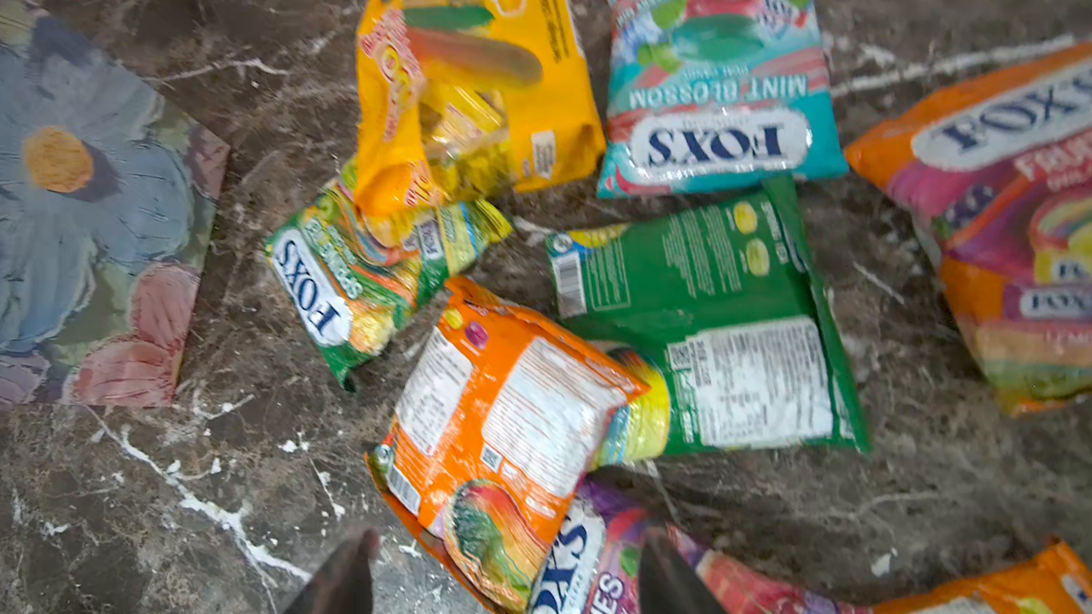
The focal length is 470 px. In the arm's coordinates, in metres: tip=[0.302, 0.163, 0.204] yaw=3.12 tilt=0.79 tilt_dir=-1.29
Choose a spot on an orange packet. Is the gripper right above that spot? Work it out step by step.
Orange packet: pixel (501, 437)
Where the gripper would land: (590, 483)
Error right in the image ≈ -0.042 m
Error up in the image ≈ 0.022 m
Image right, in the arm's axes = (cos(yaw), sin(yaw)) = (cos(3.12), sin(3.12)) = (-1.000, 0.022)
Image up, in the arm's axes = (-sin(yaw), cos(yaw)) = (-0.022, -1.000)
Move = error right × image right + error up × image up = -0.042 × (-1.000, 0.022) + 0.022 × (-0.022, -1.000) = (0.042, -0.023) m
New position = tip + move = (0.302, 0.163) + (0.042, -0.023) = (0.344, 0.140) m
Length of the move = √(0.042² + (-0.023)²) = 0.048 m
Lined up (within 0.02 m)? 0.048 ≥ 0.02, so no
